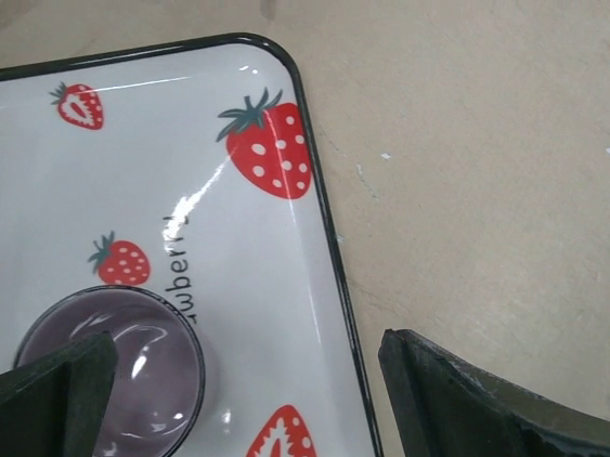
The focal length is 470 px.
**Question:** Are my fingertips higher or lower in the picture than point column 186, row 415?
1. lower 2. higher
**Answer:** 2. higher

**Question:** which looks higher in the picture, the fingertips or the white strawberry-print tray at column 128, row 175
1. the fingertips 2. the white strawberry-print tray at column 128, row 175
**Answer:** 2. the white strawberry-print tray at column 128, row 175

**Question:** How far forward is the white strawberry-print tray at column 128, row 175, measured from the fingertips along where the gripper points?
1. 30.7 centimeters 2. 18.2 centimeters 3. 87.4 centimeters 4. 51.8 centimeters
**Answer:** 2. 18.2 centimeters

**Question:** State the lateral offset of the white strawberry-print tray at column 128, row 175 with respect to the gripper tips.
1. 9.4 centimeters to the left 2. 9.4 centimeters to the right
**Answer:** 1. 9.4 centimeters to the left

